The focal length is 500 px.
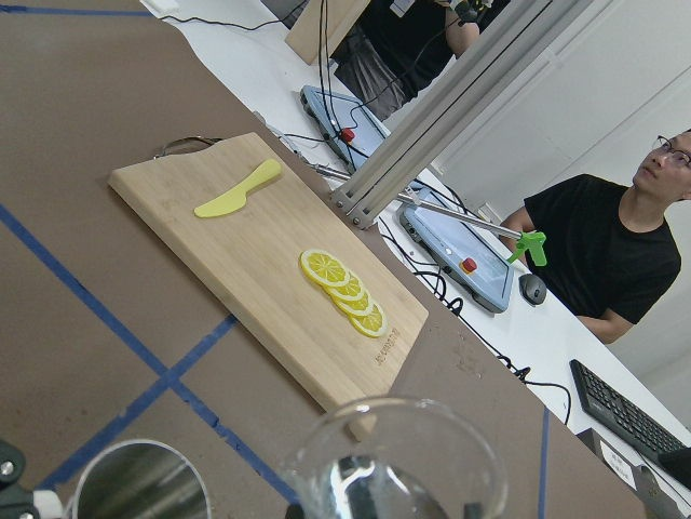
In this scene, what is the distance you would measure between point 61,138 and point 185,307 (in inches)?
7.82

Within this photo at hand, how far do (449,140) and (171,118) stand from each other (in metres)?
0.331

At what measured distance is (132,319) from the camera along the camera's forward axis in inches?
15.37

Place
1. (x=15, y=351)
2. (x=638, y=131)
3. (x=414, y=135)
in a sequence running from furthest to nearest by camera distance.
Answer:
1. (x=638, y=131)
2. (x=414, y=135)
3. (x=15, y=351)

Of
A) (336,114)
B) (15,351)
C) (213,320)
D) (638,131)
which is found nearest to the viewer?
(15,351)

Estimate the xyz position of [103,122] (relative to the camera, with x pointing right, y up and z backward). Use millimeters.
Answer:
(-248, 137, -507)

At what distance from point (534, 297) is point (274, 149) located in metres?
0.817

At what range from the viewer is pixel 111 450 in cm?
16.6

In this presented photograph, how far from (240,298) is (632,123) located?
91.11 inches

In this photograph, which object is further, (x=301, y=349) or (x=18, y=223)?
(x=301, y=349)

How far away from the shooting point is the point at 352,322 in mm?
530

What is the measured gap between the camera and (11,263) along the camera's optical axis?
14.03 inches

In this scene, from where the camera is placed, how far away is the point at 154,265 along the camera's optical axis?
43.6 cm

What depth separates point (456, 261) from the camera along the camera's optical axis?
102.9 cm

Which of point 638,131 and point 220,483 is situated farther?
point 638,131

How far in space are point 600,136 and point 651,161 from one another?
894 millimetres

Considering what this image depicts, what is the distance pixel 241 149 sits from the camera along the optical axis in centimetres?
60.4

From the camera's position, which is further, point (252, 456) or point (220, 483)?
point (252, 456)

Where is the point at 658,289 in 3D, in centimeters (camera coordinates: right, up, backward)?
(95.5, -9.6, -152.9)

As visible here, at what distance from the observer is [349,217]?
68.5 centimetres

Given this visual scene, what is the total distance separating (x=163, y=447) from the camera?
17.9 cm

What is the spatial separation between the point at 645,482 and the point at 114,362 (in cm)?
90.7

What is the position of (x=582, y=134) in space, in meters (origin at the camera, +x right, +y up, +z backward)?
(1.087, 0.568, -2.301)
